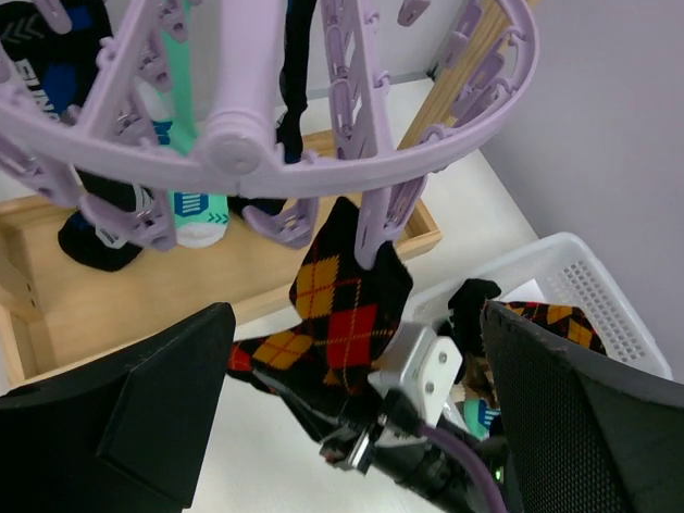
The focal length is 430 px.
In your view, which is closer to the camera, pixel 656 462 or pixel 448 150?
pixel 656 462

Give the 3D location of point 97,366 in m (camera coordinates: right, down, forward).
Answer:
(-0.053, 0.024, 0.092)

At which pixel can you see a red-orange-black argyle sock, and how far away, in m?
(350, 307), 0.243 m

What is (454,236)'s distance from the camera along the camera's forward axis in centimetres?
72.2

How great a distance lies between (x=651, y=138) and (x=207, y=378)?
2.339 ft

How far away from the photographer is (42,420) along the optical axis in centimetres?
6.2

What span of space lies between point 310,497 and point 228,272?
1.003 feet

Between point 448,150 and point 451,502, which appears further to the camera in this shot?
point 451,502

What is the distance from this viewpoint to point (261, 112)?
0.154 metres

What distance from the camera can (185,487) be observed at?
0.111 metres

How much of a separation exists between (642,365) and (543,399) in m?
0.652

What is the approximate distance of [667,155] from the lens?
0.591m

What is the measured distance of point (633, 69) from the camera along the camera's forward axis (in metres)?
0.594

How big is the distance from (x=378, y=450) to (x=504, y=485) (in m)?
0.087

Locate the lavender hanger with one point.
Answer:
(231, 149)

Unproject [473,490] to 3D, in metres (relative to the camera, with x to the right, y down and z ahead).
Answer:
(0.082, 0.146, 0.260)

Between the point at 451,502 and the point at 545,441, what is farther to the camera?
the point at 451,502

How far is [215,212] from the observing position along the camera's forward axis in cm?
58.7

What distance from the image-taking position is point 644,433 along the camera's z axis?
0.062m
